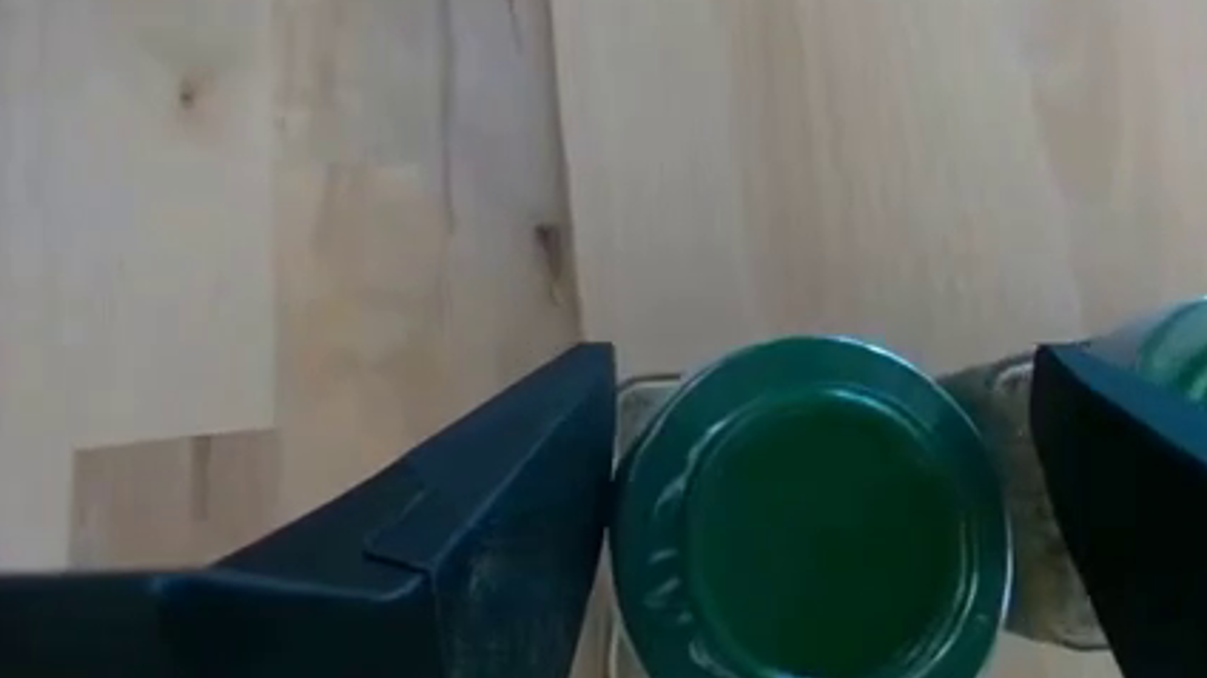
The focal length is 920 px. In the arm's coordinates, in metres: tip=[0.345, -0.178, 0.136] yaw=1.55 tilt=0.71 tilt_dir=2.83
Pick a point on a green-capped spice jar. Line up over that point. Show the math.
Green-capped spice jar: pixel (812, 531)
Where the gripper would land: (832, 378)
Error right in the picture ≈ -0.007 m
Error up in the picture ≈ -0.017 m
Picture right, in the arm's axes = (cos(yaw), sin(yaw)) = (cos(1.55), sin(1.55)) = (0.021, 1.000)
Picture up, in the arm's axes = (-sin(yaw), cos(yaw)) = (-1.000, 0.021)
Move = error right * picture right + error up * picture up = -0.007 * (0.021, 1.000) + (-0.017) * (-1.000, 0.021) = (0.017, -0.007) m
Target = tip + move = (0.345, -0.178) + (0.017, -0.007) = (0.362, -0.185) m
Length of the move = sqrt(0.017^2 + (-0.007)^2) = 0.018 m
Lined up already (within 0.02 m)? 0.018 < 0.02, so yes
